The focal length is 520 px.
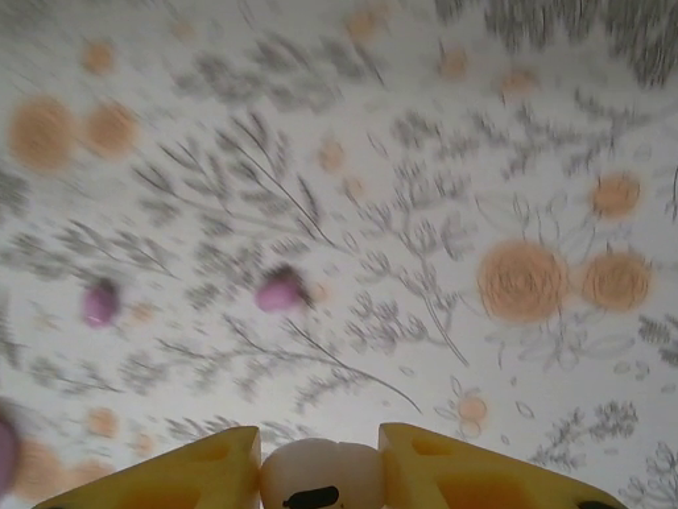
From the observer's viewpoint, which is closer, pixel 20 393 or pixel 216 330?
pixel 216 330

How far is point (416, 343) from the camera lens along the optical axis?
0.253 metres

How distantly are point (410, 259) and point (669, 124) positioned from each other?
4.94 inches

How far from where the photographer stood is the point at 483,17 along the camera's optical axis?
23.4cm

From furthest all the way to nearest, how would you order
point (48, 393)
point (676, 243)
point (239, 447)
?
1. point (48, 393)
2. point (676, 243)
3. point (239, 447)

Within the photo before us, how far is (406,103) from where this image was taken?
0.243 meters

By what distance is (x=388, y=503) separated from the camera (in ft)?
0.277

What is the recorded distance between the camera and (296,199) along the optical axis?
0.834 feet

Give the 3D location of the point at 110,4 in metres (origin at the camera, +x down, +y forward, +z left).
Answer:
(-0.129, 0.258, 0.118)

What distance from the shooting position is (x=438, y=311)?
0.250 meters

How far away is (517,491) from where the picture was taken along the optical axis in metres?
0.070

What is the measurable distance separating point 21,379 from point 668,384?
0.336 metres

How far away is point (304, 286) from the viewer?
0.258m

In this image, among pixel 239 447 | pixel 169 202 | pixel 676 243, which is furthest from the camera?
pixel 169 202

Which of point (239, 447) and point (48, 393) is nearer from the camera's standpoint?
point (239, 447)

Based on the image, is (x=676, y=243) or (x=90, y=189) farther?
(x=90, y=189)

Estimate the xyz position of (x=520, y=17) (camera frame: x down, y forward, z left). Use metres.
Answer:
(-0.106, 0.232, -0.081)

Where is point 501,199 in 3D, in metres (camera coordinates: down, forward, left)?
(-0.025, 0.241, -0.075)

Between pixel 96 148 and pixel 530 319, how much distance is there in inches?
9.28

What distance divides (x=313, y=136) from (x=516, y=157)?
0.312ft

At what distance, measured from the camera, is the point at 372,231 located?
0.822 feet

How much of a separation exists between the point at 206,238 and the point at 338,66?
10.7cm

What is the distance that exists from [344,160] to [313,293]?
0.221 feet
